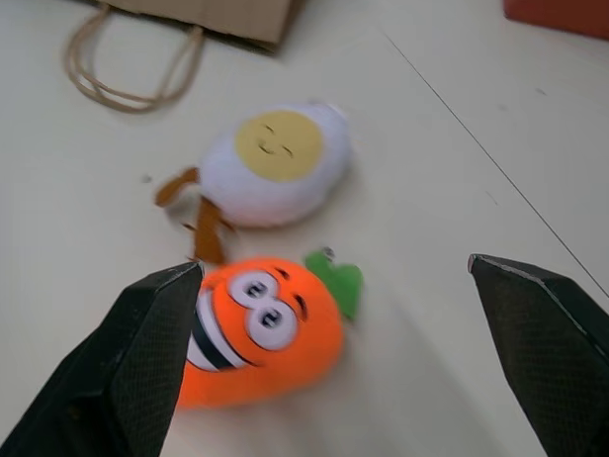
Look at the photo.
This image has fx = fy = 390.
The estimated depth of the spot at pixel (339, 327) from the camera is 18.0 centimeters.
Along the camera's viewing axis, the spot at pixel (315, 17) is 31.8 centimeters out.
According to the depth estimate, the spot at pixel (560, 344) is 6.8 centimeters from the camera.
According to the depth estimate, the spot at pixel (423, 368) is 19.2 centimeters from the camera.
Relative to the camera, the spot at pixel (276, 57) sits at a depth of 29.2 centimeters.
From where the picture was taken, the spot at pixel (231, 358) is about 15.8 centimeters away.
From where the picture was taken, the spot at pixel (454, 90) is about 29.8 centimeters away.
